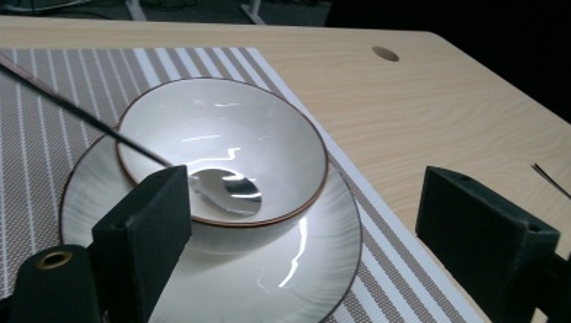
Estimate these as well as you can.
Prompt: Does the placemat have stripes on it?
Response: Yes, it does

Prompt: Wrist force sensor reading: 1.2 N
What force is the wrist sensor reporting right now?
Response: The wrist force sensor is reporting 1.2 N.

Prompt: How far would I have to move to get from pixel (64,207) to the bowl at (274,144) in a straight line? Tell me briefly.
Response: I'd say 0.126 meters.

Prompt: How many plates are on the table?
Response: One plate

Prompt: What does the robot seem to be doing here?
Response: Handling or arranging tableware

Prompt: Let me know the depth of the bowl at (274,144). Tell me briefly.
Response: Roughly 0.217 meters from the viewpoint.

